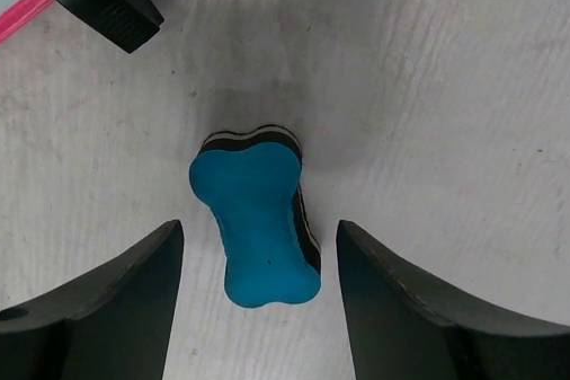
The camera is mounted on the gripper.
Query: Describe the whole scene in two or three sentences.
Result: A blue, bone-shaped eraser with dark layers underneath lies on a pale, lightly marked surface. Two dark gripper fingers reach in from the bottom corners, one on each side of it. Part of a pink and black object shows in the top left corner.
Query: If the hand keeps moving straight where it points, how far until the fingertips are level with the blue bone-shaped eraser at (251,199)?
Result: 1.3 centimetres in the pointing direction.
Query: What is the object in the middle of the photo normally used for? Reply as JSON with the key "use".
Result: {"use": "wiping marks off a board"}
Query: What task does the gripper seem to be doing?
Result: Picking up an eraser
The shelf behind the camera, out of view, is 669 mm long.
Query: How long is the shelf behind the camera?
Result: The shelf behind the camera is 669 mm long.
Query: How should I move, left or right, to get my gripper in line with the point at (103,1)?
Result: It's left for the point at (103,1).
